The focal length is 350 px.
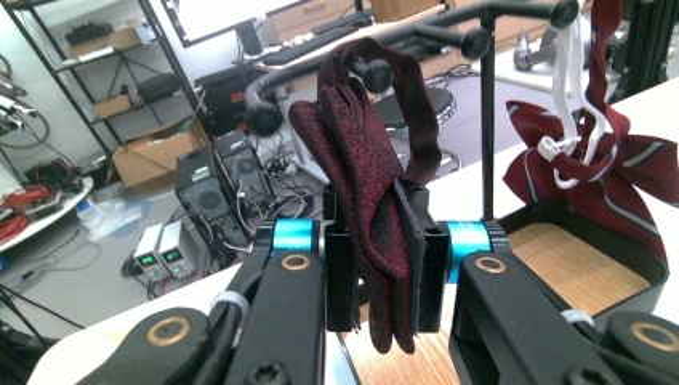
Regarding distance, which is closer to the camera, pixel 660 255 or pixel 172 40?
pixel 660 255

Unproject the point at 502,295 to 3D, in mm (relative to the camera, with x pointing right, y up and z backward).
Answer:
(29, -19, -63)

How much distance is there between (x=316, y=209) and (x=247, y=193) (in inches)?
12.85

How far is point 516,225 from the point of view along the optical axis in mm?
284

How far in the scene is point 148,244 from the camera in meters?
1.450

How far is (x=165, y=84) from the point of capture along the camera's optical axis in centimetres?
243.7

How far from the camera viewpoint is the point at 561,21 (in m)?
0.151

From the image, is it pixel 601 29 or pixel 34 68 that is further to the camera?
pixel 34 68

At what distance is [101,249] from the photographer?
1852 millimetres

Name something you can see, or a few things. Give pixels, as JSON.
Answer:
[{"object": "dark red tie", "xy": [361, 161]}]

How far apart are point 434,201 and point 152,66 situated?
9.286 feet

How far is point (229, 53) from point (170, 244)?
175.0 cm

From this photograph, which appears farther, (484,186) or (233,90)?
(233,90)

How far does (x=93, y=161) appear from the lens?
2578mm

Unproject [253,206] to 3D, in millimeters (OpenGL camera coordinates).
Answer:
(-404, -64, -1633)

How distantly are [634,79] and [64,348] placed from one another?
5.215 feet

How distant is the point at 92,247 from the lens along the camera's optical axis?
6.241 ft

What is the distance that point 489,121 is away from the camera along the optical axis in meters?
0.224
